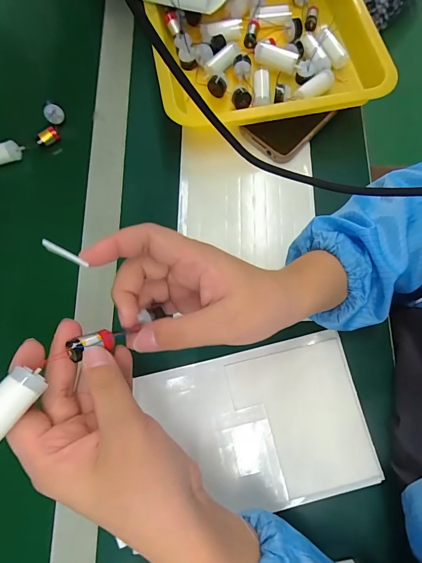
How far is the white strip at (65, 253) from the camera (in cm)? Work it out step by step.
Edge pixels: (41, 242), (88, 267)
Actual size ≈ 3.4 cm
Size in the image = √((88 - 41)² + (267 - 242)²) = 53 px
Focal length ≈ 330 px
Distance = focal length · actual size / size in the image = 330 · 3.4 / 53 = 21.2 cm
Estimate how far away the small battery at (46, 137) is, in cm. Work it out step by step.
Edge pixels: (37, 143), (57, 131)
Actual size ≈ 2.9 cm
Size in the image = √((57 - 37)² + (143 - 131)²) = 23 px
Distance = focal length · actual size / size in the image = 330 · 2.9 / 23 = 41.6 cm
